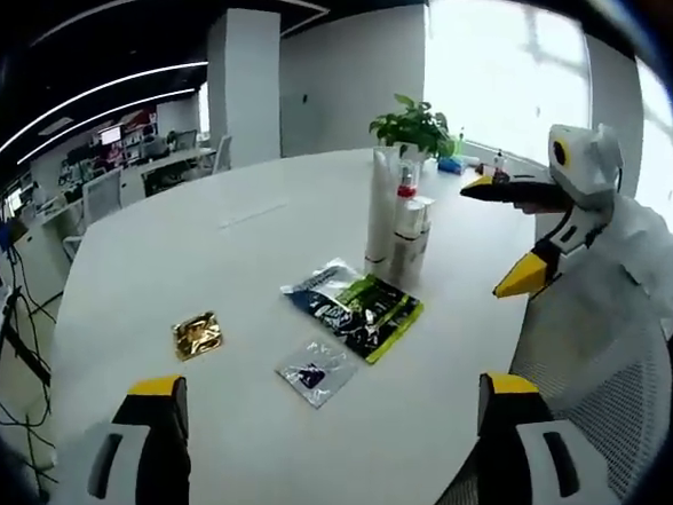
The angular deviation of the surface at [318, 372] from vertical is 89 deg.
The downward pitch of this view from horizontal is 32 deg.
